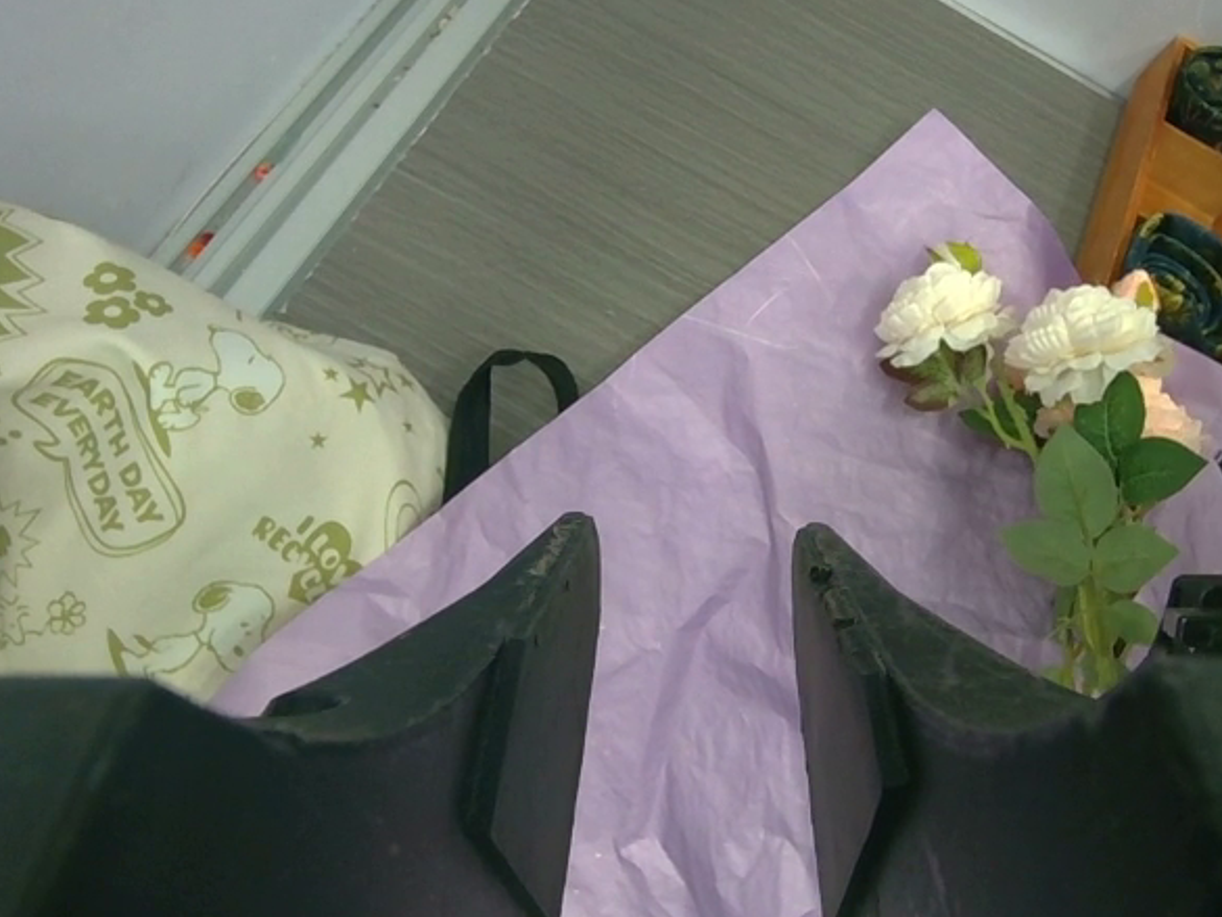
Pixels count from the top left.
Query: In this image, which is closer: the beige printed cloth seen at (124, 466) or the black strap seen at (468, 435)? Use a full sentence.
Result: Looking at the beige printed cloth seen at (124, 466) and the black strap seen at (468, 435), the camera sits closer to the beige printed cloth.
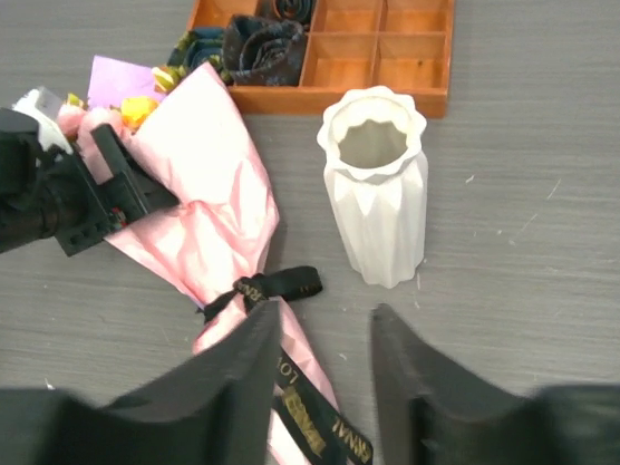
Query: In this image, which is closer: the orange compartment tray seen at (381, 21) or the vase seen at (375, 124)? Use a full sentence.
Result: Looking at the orange compartment tray seen at (381, 21) and the vase seen at (375, 124), the camera sits closer to the vase.
